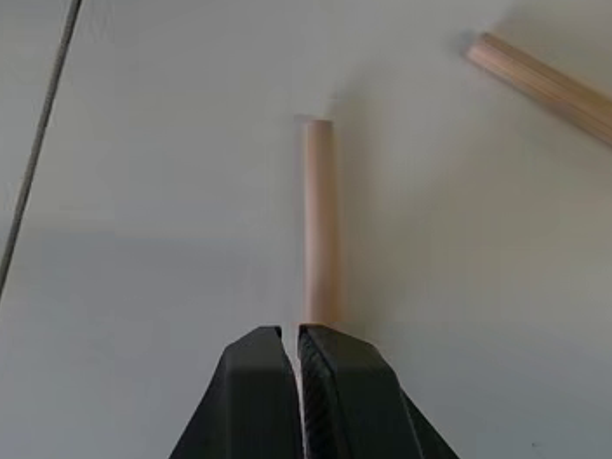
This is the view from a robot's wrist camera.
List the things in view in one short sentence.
Two light brown sticks, a black two-fingered gripper and a thin dark line are visible on a pale grey surface.
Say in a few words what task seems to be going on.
Picking up a stick
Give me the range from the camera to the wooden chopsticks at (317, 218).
Approximately 0.119m
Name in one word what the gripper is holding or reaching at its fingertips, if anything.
Stick
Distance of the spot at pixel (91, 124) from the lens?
Approximately 0.130m
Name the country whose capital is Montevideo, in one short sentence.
Montevideo is the capital of Uruguay.
